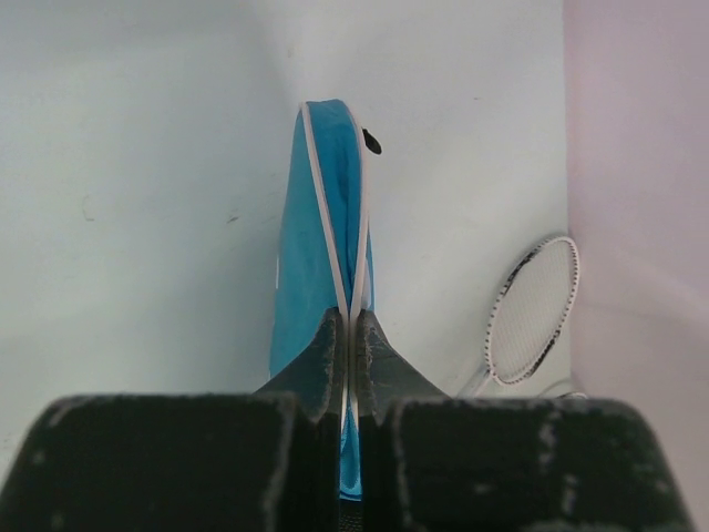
Q: how far away is the surface at (41, 293) from the surface at (95, 192)
Use centimeters. Digits only.
A: 6.9
Q: how far away is the surface at (675, 431) from the surface at (415, 413)
Use centimeters. Digits only.
A: 84.8
Q: how far away is the surface at (441, 258) from the surface at (551, 306)
Use centimeters. Digits only.
A: 28.1
Q: the surface at (41, 293) or the surface at (441, 258) nearer to camera
A: surface at (41, 293)
Q: Camera distance of the surface at (675, 431), in centimeters? Digits only.
A: 67.7
